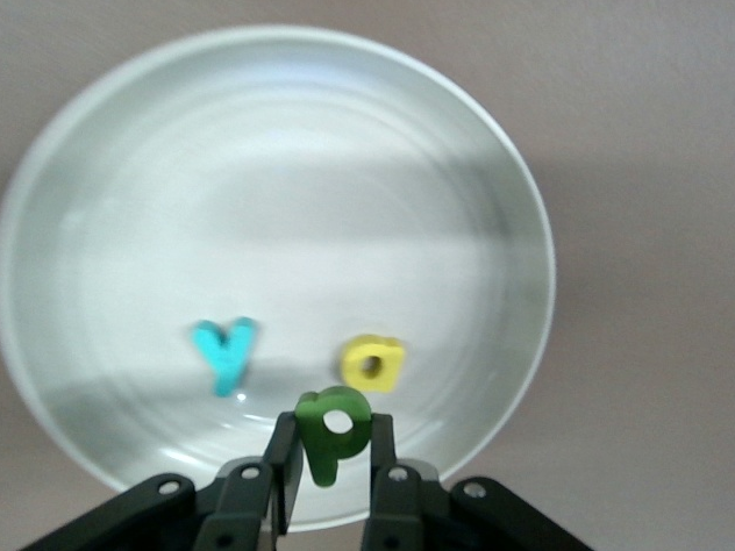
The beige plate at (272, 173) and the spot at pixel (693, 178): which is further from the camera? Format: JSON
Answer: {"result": "spot at pixel (693, 178)"}
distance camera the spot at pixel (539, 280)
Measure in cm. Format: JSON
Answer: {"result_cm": 17.7}
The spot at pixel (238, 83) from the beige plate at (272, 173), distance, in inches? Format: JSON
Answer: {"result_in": 1.3}
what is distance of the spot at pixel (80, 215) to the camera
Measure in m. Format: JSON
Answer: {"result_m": 0.154}
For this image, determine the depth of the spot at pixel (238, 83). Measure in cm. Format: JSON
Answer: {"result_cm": 14.8}
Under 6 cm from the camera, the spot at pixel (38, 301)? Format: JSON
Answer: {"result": false}
